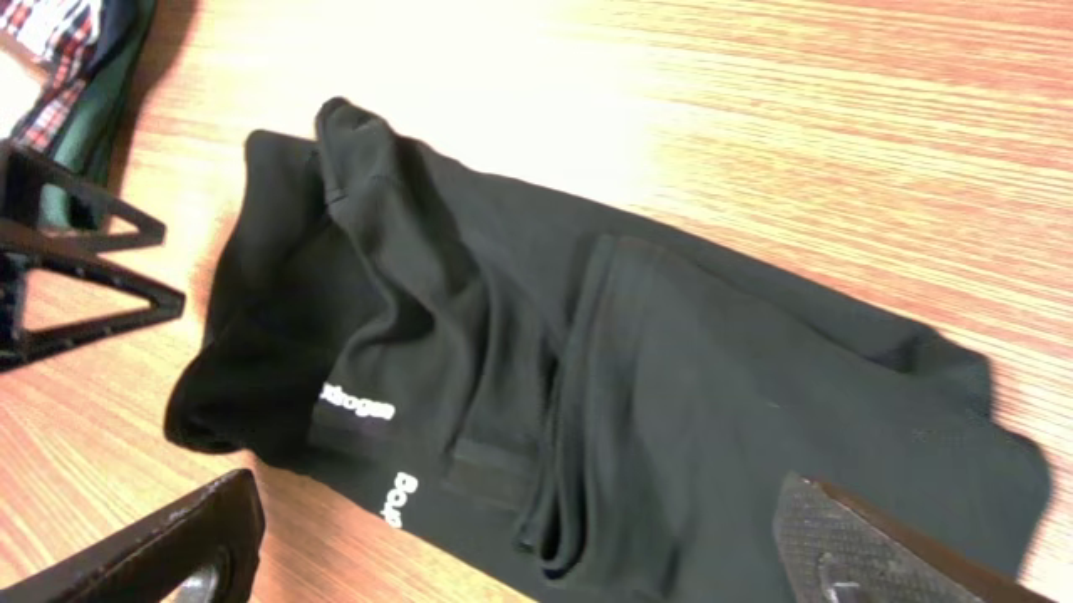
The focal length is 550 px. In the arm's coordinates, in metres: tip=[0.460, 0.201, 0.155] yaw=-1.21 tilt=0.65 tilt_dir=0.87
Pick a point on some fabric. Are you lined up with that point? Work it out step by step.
Fabric: at (557, 379)
Going straight down, the gripper lands at: (646, 427)
Gap right in the picture ≈ -0.037 m
Gap up in the picture ≈ 0.018 m
Picture right, in the arm's axes = (cos(yaw), sin(yaw)) = (cos(-1.21), sin(-1.21)) = (0.353, -0.936)
Picture up, in the arm's axes = (-sin(yaw), cos(yaw)) = (0.936, 0.353)
Move = gap right · picture right + gap up · picture up = -0.037 · (0.353, -0.936) + 0.018 · (0.936, 0.353) = (0.004, 0.041) m
Target = tip + move = (0.460, 0.201) + (0.004, 0.041) = (0.464, 0.242) m
Distance to move = √(0.004² + 0.041²) = 0.041 m
Lined up (within 0.02 m)? 0.041 ≥ 0.02, so no
